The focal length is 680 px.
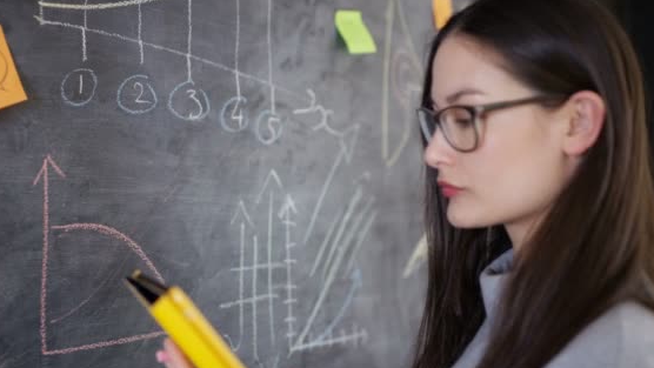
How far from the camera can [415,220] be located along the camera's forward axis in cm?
152

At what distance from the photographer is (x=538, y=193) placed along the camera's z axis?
0.77 metres

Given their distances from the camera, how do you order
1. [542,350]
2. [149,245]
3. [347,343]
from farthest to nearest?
[347,343], [149,245], [542,350]

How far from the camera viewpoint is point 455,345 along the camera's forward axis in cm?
100

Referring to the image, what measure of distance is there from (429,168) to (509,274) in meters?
0.24

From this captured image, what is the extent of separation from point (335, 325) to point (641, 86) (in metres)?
0.75

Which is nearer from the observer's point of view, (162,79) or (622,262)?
(622,262)

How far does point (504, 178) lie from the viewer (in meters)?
0.77

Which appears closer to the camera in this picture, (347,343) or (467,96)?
(467,96)

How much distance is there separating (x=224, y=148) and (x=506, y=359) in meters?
0.57

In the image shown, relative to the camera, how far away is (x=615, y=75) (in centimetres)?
73

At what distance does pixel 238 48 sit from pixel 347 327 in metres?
0.59

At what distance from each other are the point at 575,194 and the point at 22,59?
0.69 meters

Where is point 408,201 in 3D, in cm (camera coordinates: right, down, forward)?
(18, 4, 150)

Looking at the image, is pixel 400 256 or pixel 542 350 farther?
pixel 400 256

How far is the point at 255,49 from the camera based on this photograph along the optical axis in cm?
114

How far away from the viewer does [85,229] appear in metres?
0.92

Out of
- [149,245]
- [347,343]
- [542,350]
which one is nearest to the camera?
[542,350]

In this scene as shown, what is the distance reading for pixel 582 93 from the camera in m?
0.73

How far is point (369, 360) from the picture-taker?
1.40 m

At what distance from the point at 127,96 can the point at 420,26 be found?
762 mm

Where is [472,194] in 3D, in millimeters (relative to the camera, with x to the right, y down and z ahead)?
(172, 13, 803)

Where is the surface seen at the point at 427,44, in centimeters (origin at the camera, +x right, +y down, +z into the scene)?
(22, -31, 151)
